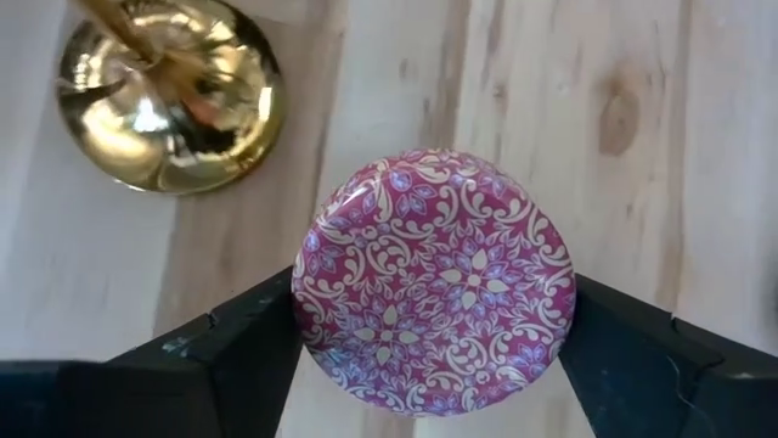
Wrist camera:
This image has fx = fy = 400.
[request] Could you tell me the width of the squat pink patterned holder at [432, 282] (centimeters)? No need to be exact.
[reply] 6 centimeters
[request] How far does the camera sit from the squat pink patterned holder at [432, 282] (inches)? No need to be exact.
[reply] 3 inches
